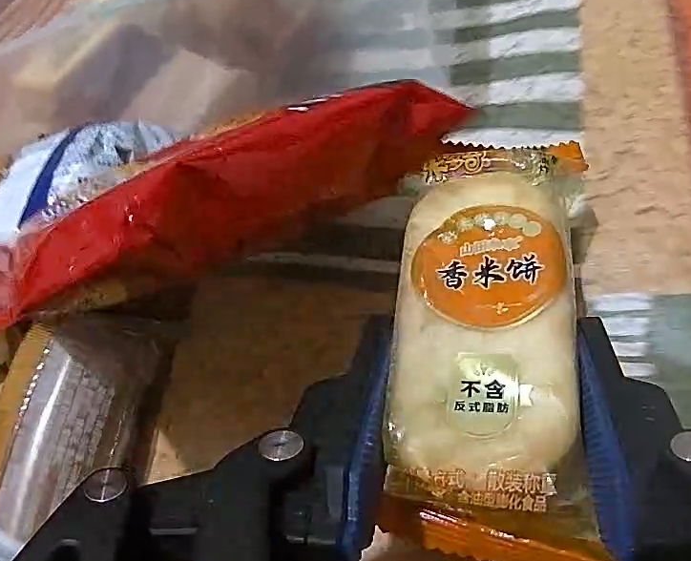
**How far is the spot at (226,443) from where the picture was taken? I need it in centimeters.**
about 15.7 cm

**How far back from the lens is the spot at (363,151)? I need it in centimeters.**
about 14.3 cm

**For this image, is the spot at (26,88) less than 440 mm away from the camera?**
yes

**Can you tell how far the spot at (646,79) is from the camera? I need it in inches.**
about 6.8 in

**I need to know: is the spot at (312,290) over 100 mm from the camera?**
yes

